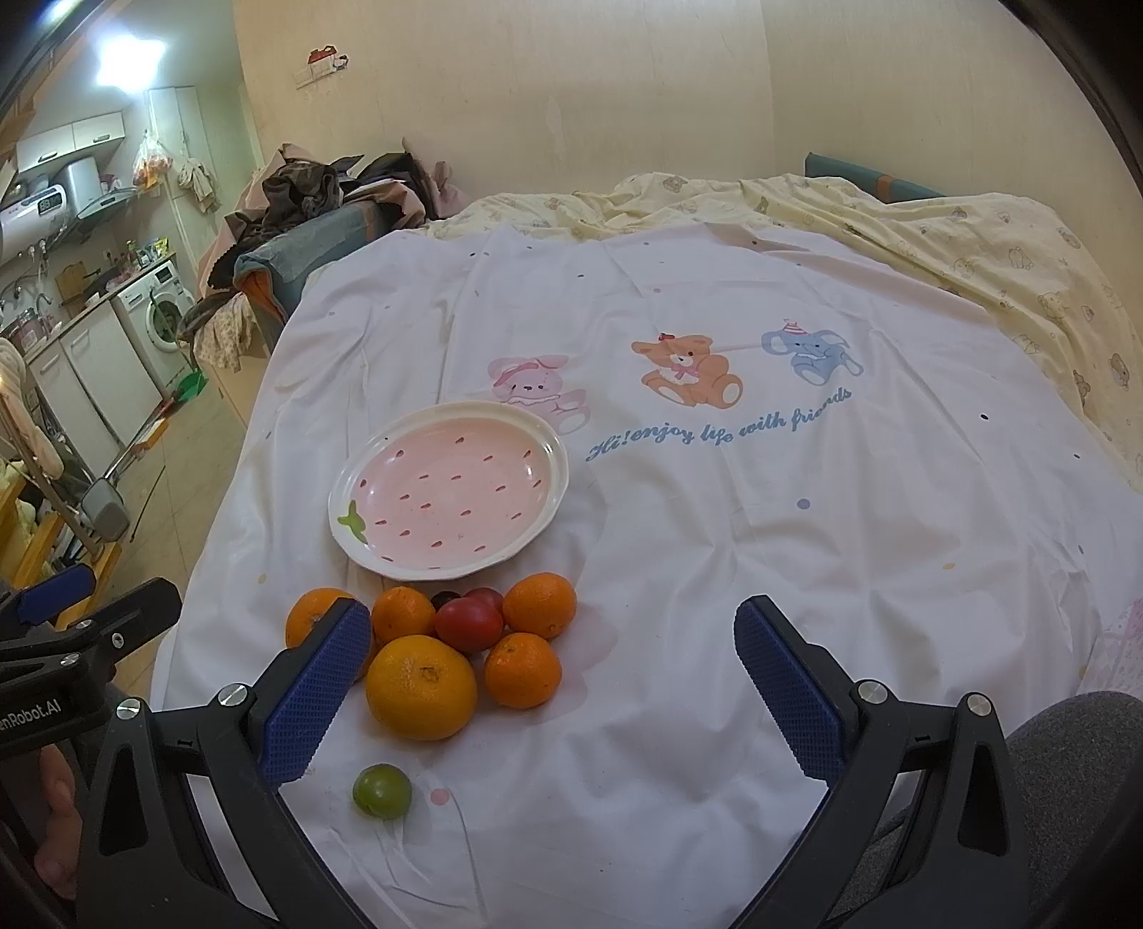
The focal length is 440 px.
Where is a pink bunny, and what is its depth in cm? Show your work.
Position in the image: (526, 381)
Endpoints: (496, 398), (585, 393)
Size in the image = sqrt((585 - 496)^2 + (398 - 393)^2) = 89 px
Physical size: about 9.1 cm
Depth = focal length * physical size / size in the image = 440 * 9.1 / 89 = 45.0 cm
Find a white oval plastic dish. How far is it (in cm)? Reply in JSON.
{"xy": [454, 485], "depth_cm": 37.1}
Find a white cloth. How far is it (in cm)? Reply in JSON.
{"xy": [661, 724], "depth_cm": 19.1}
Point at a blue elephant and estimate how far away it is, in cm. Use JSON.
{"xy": [819, 353], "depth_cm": 42.5}
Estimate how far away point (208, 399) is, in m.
1.749
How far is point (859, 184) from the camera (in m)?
0.864
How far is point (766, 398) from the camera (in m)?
0.386
